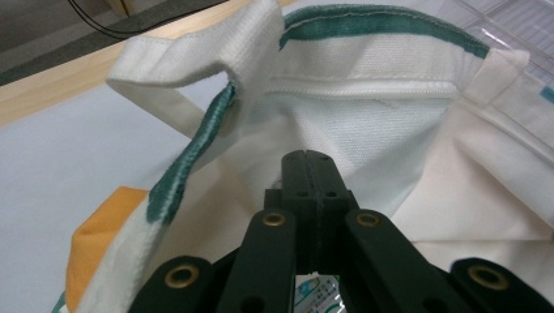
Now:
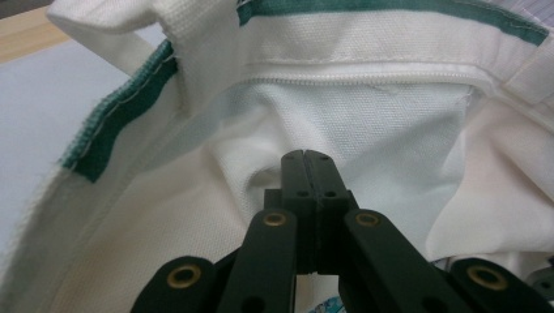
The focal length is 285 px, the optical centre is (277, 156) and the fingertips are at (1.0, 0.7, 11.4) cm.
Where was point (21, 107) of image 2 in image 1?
[65, 141]
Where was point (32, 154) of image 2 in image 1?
[74, 178]
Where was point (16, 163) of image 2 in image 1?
[62, 185]
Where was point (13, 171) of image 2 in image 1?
[60, 191]
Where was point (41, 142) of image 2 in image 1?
[81, 168]
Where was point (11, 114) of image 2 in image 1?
[58, 146]
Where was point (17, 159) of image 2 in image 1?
[63, 182]
